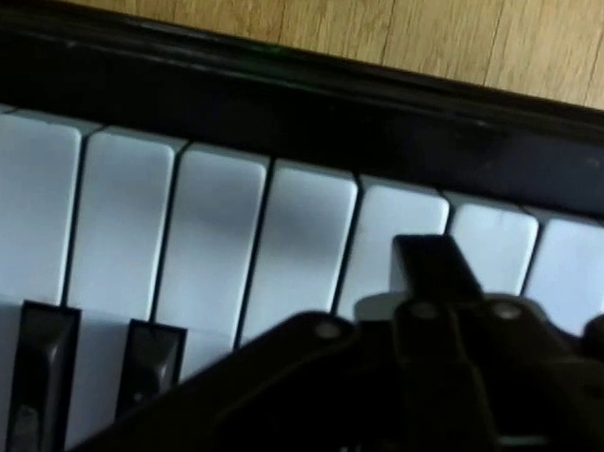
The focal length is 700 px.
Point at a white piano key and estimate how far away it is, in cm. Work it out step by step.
Pixel: (223, 176)
Opposite edges: (165, 256), (247, 271)
Apparent size = √((247 - 165)² + (271 - 256)²) = 83 px
Physical size ≈ 2.2 cm
Depth = focal length × physical size / apparent size = 700 × 2.2 / 83 = 18.6 cm
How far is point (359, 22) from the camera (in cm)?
87.8
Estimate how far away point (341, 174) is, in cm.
18.3
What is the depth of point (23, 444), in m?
0.183
